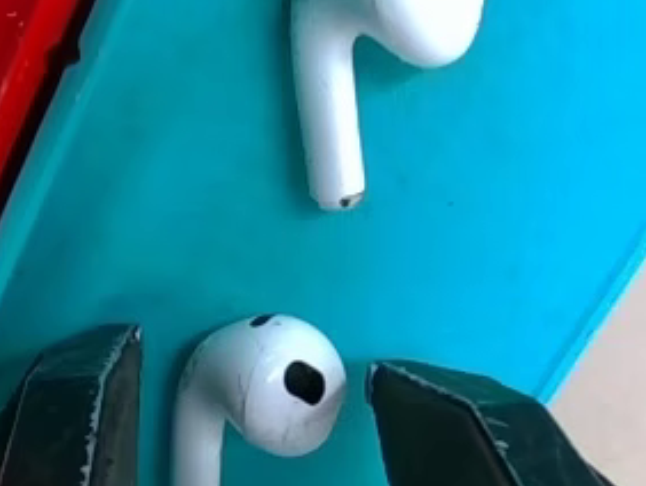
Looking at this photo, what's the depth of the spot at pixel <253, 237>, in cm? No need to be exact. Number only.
10
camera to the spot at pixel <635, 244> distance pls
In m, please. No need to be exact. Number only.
0.11
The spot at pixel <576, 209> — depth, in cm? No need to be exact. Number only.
11
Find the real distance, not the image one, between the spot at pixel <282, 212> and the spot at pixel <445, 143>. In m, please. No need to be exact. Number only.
0.02
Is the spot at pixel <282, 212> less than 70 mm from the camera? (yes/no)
no
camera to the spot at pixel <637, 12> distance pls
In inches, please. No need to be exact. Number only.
4
